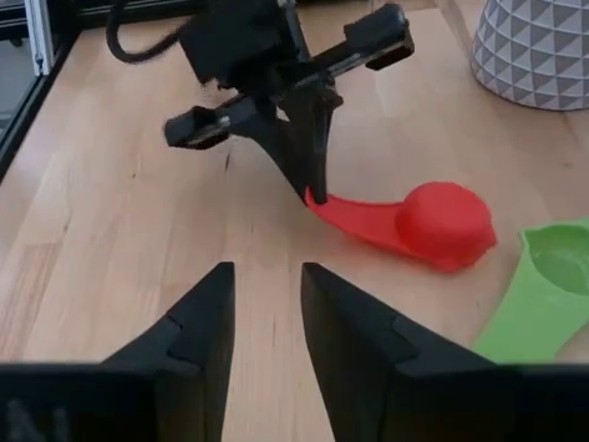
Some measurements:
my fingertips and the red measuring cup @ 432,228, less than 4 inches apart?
nope

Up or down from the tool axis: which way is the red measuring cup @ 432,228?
down

